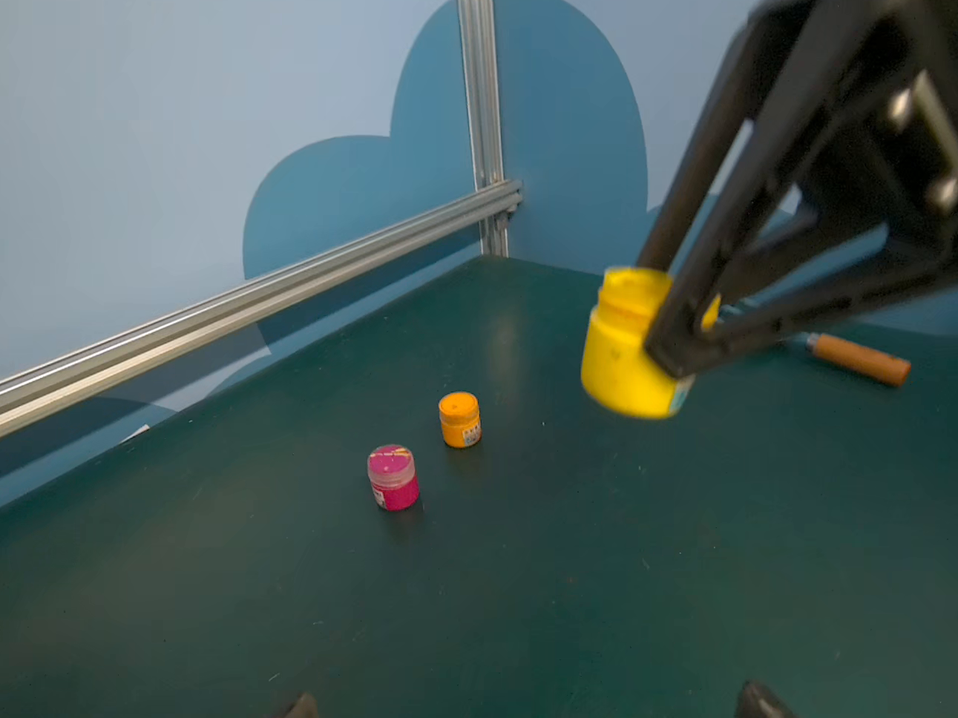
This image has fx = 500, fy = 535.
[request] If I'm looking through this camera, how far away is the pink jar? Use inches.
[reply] 13.7 inches
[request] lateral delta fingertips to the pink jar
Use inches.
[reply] left by 3.5 inches
